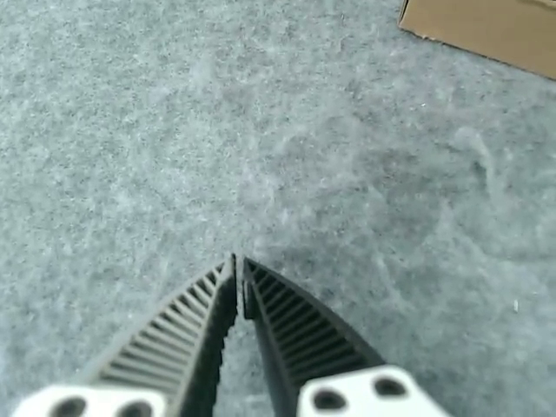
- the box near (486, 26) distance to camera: 17 centimeters
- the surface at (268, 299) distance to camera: 11 centimeters
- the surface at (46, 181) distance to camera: 18 centimeters
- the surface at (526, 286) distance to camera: 14 centimeters
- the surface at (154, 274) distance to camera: 16 centimeters
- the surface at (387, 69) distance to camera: 18 centimeters
